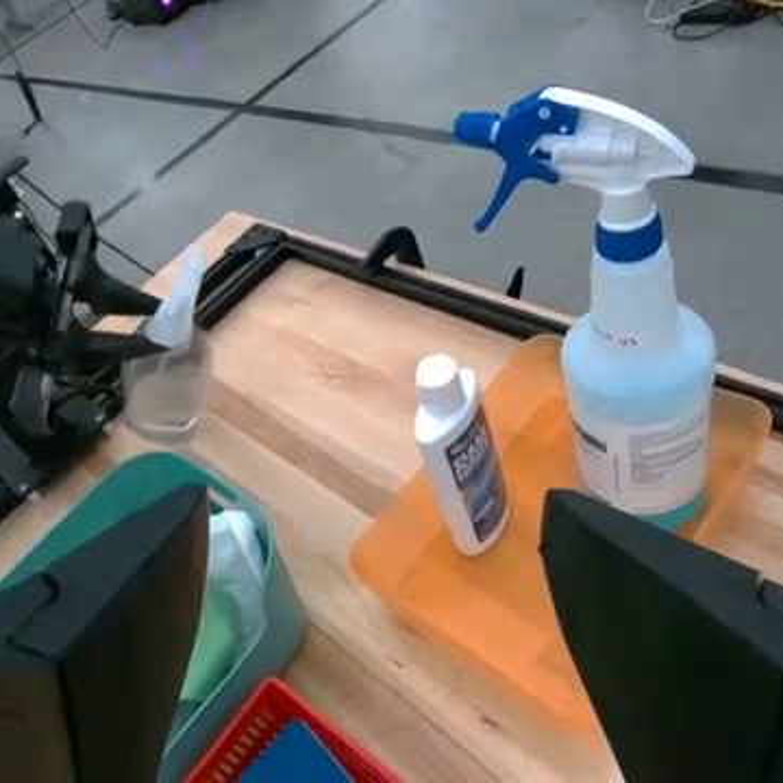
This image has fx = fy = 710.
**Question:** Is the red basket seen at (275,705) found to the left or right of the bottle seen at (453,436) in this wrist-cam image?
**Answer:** Left

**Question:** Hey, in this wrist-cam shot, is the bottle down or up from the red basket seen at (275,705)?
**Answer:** Up

